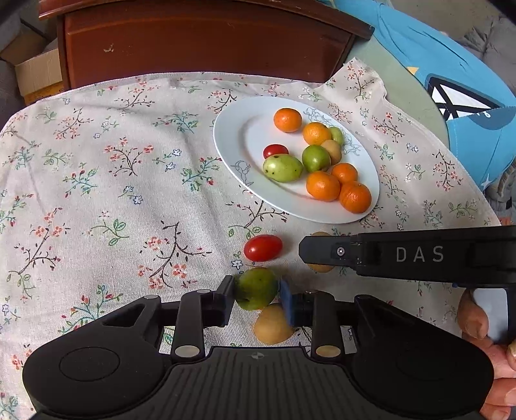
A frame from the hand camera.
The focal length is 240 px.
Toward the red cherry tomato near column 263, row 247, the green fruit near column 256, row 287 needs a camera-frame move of 0.2in to the right, 0.8in up and 1.3in forward.
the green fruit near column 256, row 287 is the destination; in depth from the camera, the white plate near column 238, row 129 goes closer
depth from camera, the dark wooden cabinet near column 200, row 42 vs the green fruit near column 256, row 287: farther
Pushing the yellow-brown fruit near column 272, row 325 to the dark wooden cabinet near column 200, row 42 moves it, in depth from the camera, farther
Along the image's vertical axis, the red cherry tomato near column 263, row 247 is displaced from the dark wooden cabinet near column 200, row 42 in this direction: down.
